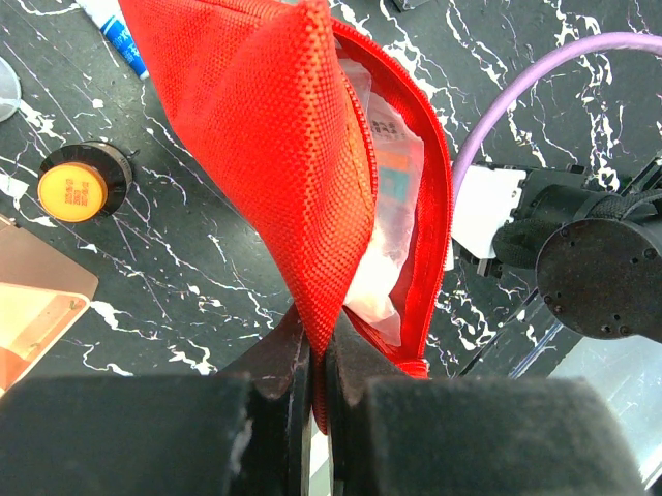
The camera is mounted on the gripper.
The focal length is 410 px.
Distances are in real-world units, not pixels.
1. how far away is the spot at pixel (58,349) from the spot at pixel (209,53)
0.316 meters.
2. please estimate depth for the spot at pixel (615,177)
0.474 meters.
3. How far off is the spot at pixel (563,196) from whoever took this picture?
0.267 meters.
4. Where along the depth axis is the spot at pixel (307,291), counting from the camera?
0.085 meters.
